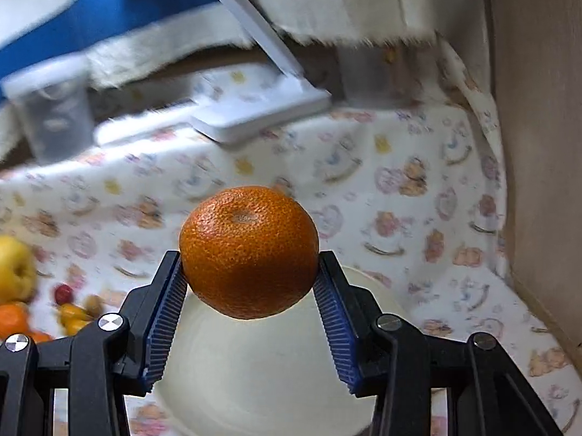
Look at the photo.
Suppose the large orange at [248, 243] is rotated so it points at the fruit at [1, 260]. Does it then point right or left in the camera's view?
Left.
If a robot asked for the leftmost of the large orange at [248, 243] and the fruit at [1, 260] picked the large orange at [248, 243], did it make a mistake?
Yes.
If the camera fired its flash, would the fruit at [1, 260] catch more of that light than the large orange at [248, 243]?
No.
